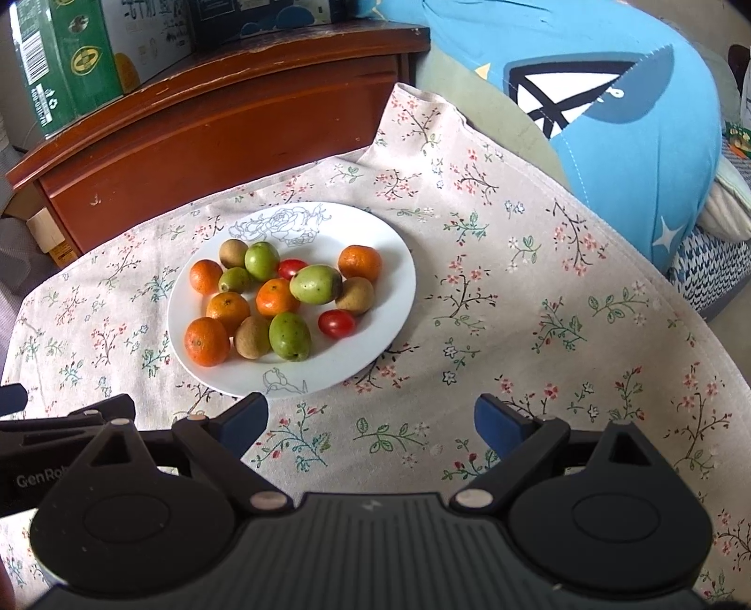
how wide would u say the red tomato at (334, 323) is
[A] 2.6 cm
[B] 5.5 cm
[A]
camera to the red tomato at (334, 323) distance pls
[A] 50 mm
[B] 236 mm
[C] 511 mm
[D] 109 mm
[B]
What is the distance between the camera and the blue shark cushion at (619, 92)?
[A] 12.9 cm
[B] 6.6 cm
[A]
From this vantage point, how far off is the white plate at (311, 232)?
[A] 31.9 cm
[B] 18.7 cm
[A]
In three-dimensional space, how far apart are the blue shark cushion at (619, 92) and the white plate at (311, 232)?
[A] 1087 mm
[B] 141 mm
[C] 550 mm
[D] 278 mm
[D]
